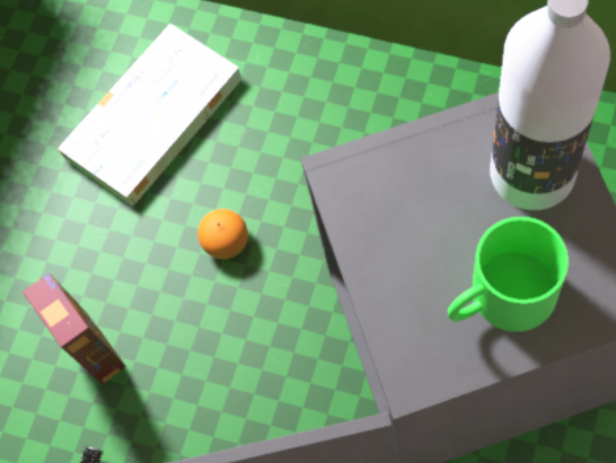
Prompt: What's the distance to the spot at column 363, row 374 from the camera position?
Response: about 1.42 metres

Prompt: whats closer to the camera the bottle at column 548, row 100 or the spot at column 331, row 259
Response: the bottle at column 548, row 100

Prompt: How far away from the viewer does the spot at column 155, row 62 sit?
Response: about 1.58 metres

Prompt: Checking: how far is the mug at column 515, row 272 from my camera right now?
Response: about 1.09 metres

